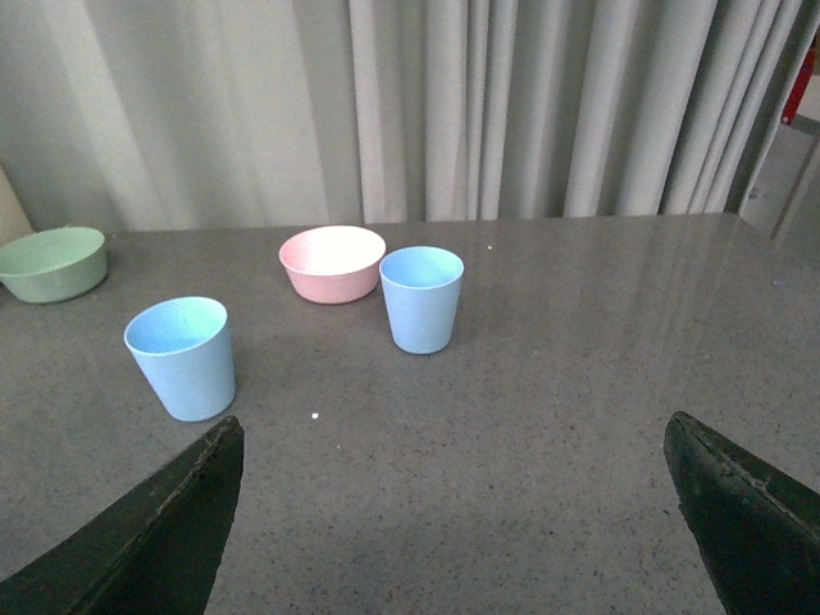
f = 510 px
Determine whether the green bowl at (46, 278) must move left or right to become horizontally centred in the image.
right
Is the cup at (167, 355) too wide for a 10 cm grip? (yes/no)
no
The green bowl at (46, 278) doesn't move, so does the cup at (167, 355) have to travel farther from the camera or closer to the camera to get to it?
farther
Which way must the cup at (167, 355) move to be centred horizontally in the photo, right or left?
right
